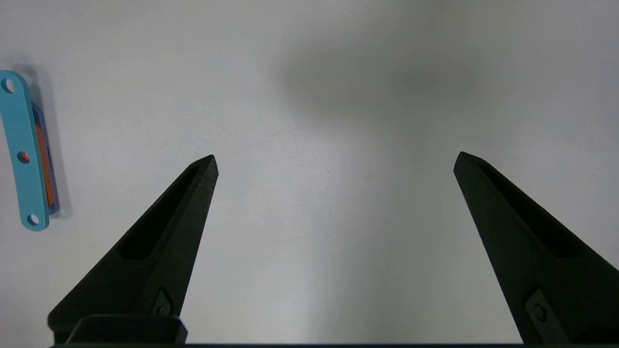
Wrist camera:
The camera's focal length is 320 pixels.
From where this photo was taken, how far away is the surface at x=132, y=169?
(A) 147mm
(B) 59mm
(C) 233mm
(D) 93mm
C
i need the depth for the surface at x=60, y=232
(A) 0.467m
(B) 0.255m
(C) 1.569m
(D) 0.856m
B
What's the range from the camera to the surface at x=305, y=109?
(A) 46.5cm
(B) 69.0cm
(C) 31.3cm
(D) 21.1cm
D
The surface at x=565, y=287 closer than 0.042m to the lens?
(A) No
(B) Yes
A
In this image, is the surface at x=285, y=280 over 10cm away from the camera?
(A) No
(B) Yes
B
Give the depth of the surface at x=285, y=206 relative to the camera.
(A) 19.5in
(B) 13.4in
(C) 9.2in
C
